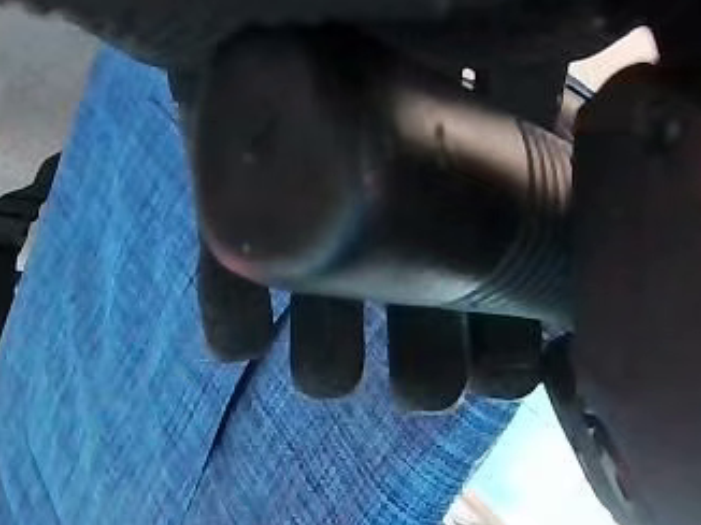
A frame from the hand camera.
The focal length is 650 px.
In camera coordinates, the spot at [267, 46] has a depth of 6.5 cm.
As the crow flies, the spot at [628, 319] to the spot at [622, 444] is 1.5 cm.
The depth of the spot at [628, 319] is 6.1 cm.
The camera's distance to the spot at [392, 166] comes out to 6.3 cm.
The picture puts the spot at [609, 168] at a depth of 5.9 cm.
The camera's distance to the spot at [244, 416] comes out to 28.8 cm.
